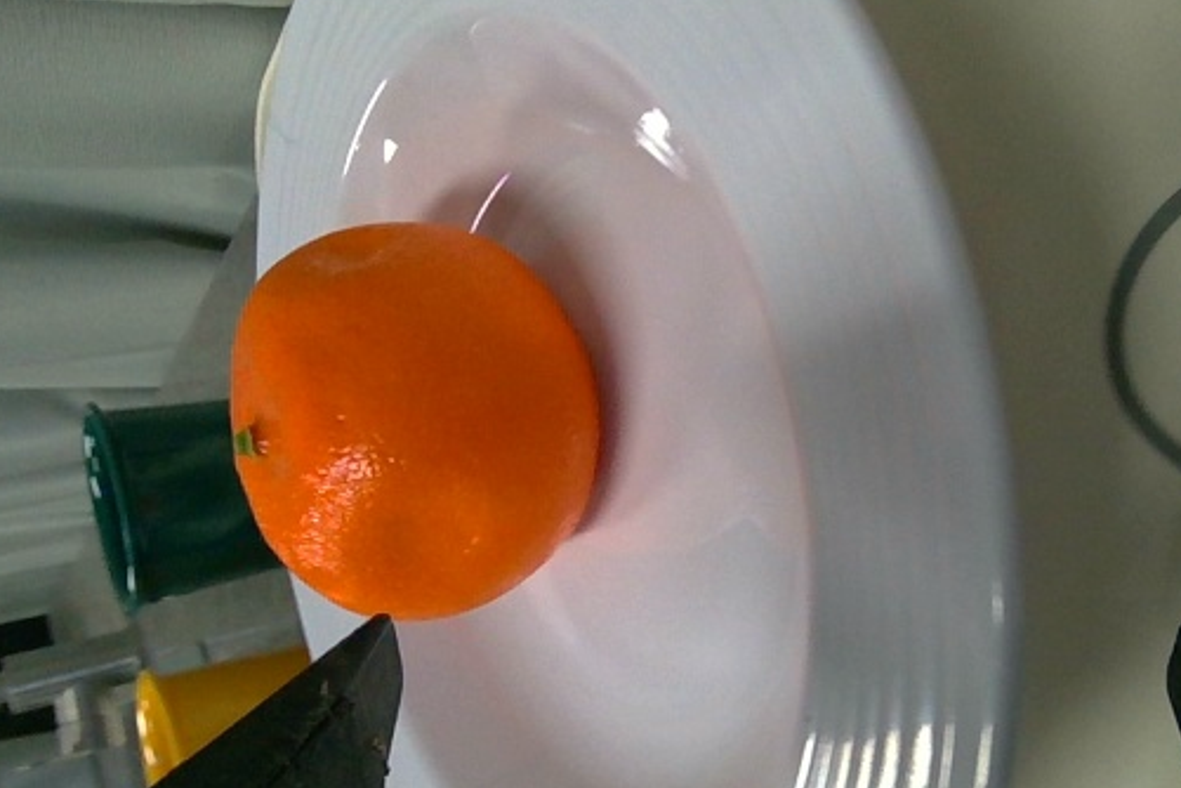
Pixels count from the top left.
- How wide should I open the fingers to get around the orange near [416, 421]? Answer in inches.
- It's about 2.6 in across.
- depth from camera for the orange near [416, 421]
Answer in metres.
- That's 0.154 m.
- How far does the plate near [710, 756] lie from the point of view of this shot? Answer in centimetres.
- Looks like 16.3 cm.
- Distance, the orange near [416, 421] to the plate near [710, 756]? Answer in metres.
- I get 0.076 m.
